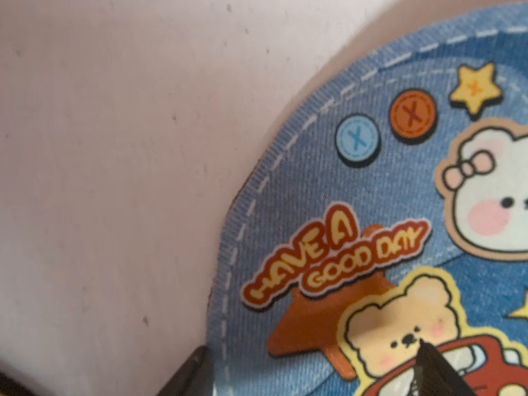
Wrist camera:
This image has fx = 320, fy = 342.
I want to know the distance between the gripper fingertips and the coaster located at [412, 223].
The fingertips are 5.1 cm from the coaster located at [412, 223].
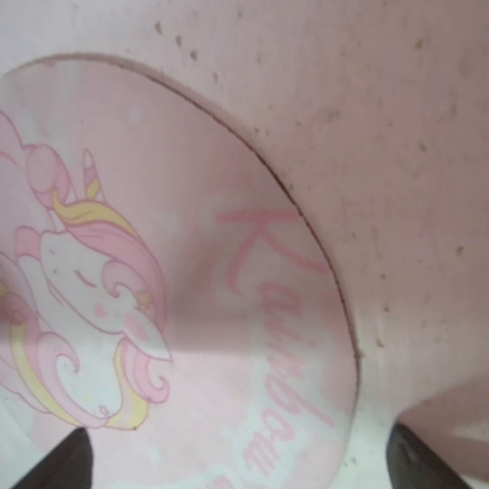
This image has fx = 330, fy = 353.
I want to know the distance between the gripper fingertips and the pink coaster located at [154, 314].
The fingertips are 5.0 cm from the pink coaster.
